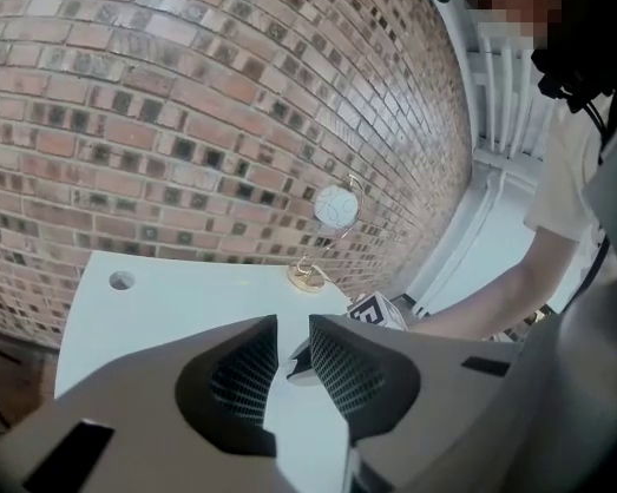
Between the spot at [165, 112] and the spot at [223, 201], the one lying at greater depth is the spot at [223, 201].
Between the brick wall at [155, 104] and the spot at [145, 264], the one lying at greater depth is the spot at [145, 264].
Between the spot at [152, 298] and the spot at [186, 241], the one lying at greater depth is the spot at [186, 241].
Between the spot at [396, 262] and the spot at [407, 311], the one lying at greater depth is the spot at [407, 311].
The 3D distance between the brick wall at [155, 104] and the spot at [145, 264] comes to 384 millimeters.
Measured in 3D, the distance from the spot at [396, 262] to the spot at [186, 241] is 1776 millimeters.
